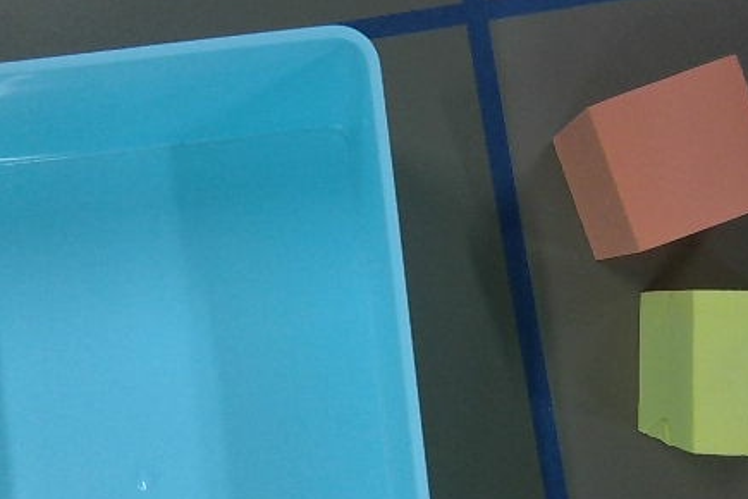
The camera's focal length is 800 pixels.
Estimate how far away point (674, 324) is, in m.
0.332
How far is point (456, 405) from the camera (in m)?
0.369
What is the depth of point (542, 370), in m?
0.370
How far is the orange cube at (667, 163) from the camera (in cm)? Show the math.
Actual size: about 6.0 cm
Endpoints: (641, 88), (692, 231)
Size in pixels = sqrt((692 - 641)^2 + (231 - 88)^2) = 152 px
Depth = focal length * actual size / size in pixels = 800 * 6.0 / 152 = 31.6 cm
